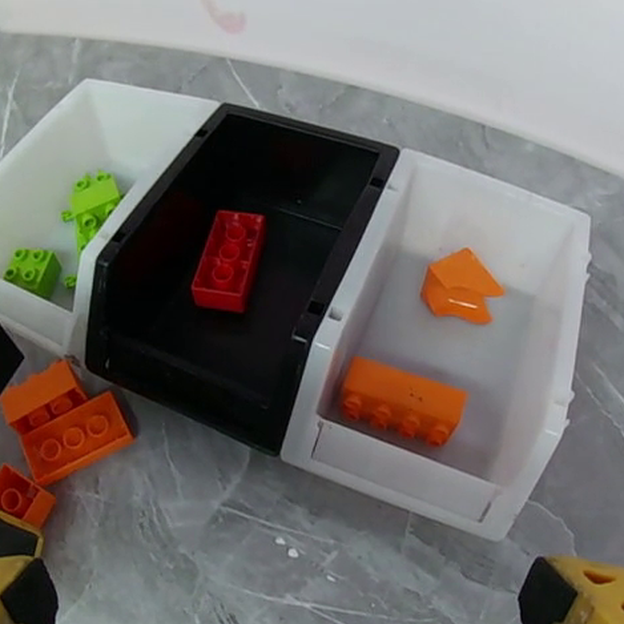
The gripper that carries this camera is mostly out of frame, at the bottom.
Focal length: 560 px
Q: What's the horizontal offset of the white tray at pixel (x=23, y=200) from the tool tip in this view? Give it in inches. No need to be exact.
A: left: 7 in
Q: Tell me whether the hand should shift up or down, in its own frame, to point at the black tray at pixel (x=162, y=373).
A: down
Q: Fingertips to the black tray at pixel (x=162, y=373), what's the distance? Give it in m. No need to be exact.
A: 0.21 m
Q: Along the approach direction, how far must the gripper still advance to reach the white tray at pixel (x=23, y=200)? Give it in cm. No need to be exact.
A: 29 cm
